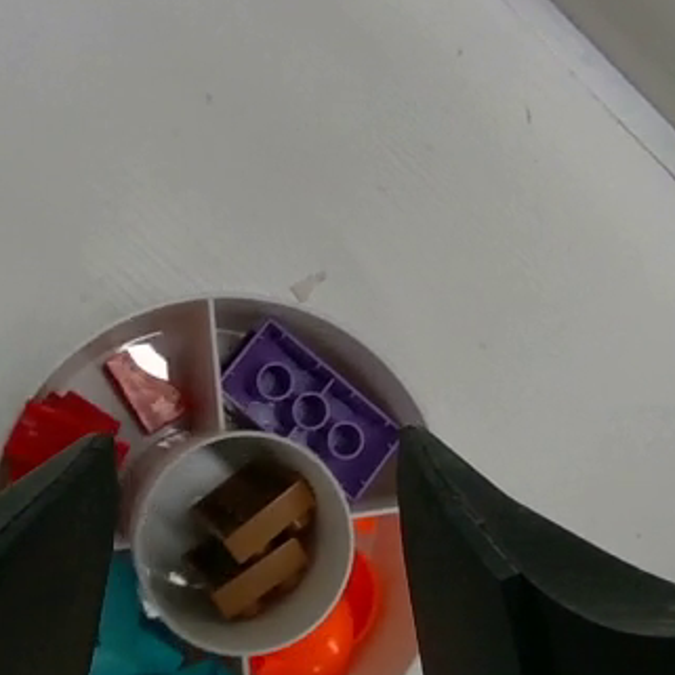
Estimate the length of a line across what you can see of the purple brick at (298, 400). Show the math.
Actual size ≈ 6.3 cm
Edge pixels: (235, 353), (382, 463)
Apparent size = √((382 − 235)² + (463 − 353)²) = 184 px
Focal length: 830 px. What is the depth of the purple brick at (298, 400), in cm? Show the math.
Distance = focal length × actual size ÷ apparent size = 830 × 6.3 ÷ 184 = 28.4 cm
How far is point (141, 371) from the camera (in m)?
0.271
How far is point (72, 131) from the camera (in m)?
0.349
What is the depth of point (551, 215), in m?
0.402
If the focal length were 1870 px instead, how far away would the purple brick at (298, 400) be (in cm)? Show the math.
Distance = focal length × actual size ÷ apparent size = 1870 × 6.3 ÷ 184 = 64.0 cm
